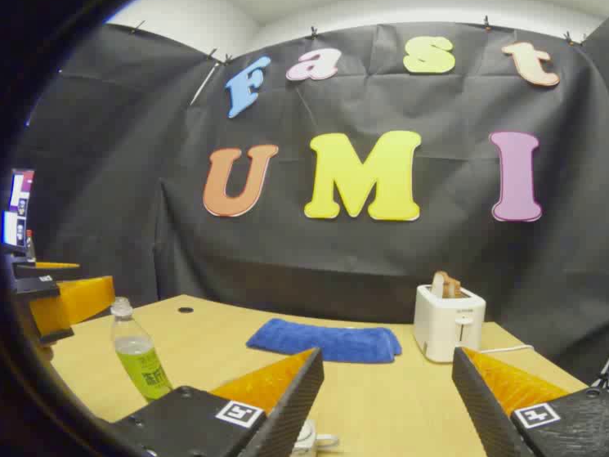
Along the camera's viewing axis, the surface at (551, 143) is 48cm out.
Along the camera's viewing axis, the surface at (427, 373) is 40cm out.
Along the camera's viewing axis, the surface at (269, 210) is 87cm out.
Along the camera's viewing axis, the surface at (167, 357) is 47cm out.
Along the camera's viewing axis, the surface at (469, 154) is 60cm out.
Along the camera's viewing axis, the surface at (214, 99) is 112cm out.
